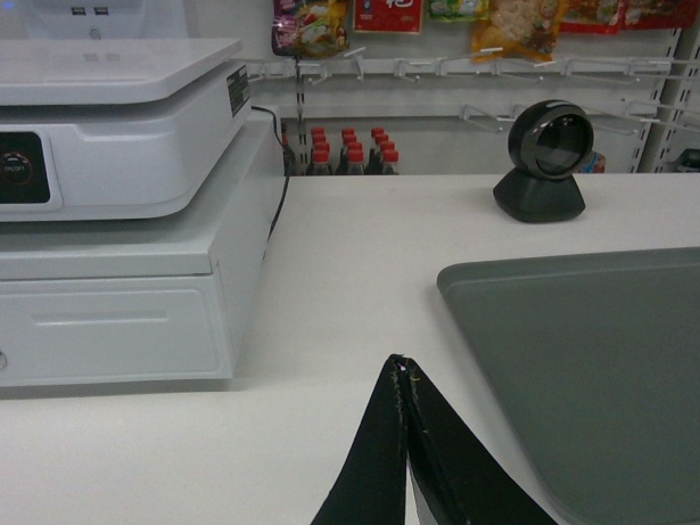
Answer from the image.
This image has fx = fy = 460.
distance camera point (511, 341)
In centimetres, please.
Approx. 35.4 centimetres.

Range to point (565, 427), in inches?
Approx. 11.0 inches.

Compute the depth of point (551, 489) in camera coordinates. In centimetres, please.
Approx. 23.9 centimetres.

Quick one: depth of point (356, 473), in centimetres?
Approx. 6.7 centimetres.

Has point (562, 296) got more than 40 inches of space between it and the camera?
No.

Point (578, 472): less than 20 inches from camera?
Yes.

